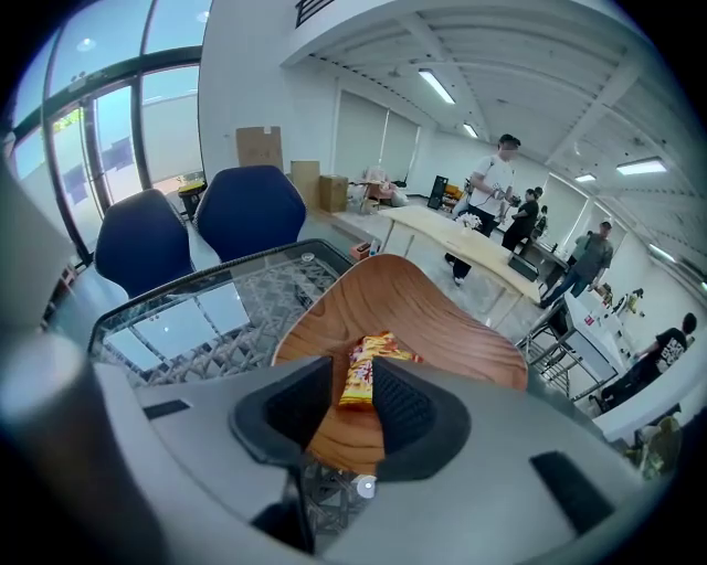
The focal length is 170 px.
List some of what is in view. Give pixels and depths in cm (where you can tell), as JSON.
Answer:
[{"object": "snack packet", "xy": [362, 375]}, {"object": "bowl", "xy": [443, 321], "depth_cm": 20.5}]

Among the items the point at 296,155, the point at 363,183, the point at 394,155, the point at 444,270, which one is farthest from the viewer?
the point at 394,155

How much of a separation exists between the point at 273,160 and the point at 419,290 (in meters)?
2.910

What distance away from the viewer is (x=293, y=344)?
0.150 m

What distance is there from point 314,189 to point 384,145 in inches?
95.22

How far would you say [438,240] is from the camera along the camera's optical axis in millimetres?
1110

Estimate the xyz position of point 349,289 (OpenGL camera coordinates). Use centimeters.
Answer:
(-0.4, -1.7, -22.0)

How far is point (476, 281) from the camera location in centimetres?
203.5

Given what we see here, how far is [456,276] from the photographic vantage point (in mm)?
1958

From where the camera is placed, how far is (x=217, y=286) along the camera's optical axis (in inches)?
11.10

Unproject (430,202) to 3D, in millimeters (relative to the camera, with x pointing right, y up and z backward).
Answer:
(2453, 2365, -4729)

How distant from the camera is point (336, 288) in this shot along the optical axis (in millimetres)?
211

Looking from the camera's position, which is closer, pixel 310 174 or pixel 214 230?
pixel 214 230

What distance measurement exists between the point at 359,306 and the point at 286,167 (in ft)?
10.540

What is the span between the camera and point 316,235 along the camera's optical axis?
7.695 feet

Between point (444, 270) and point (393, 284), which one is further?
point (444, 270)

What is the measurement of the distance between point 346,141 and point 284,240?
3.478 meters

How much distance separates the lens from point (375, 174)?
3.133 meters
